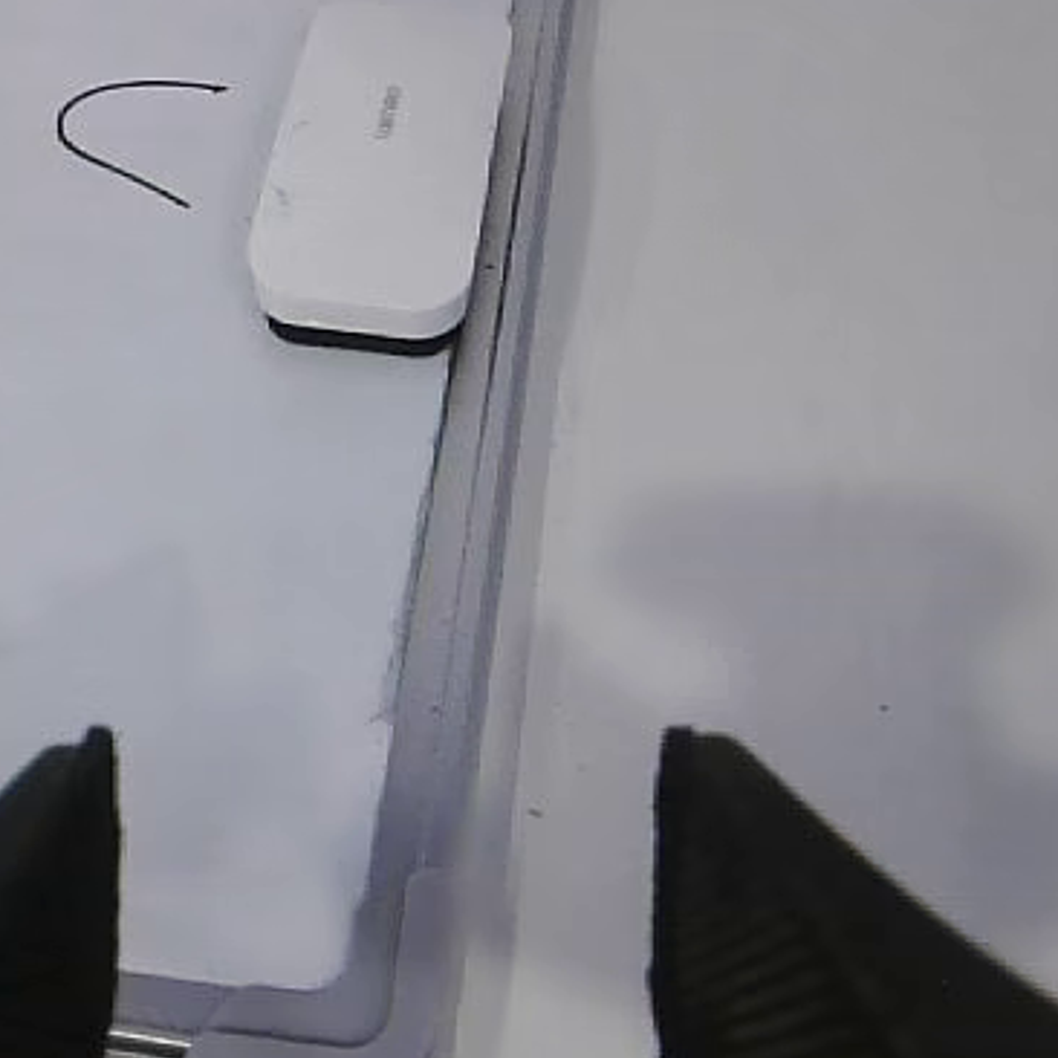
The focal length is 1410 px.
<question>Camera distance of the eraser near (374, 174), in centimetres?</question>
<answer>Approximately 39.3 centimetres.</answer>
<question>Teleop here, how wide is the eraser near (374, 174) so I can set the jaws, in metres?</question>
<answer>Roughly 0.061 metres.</answer>
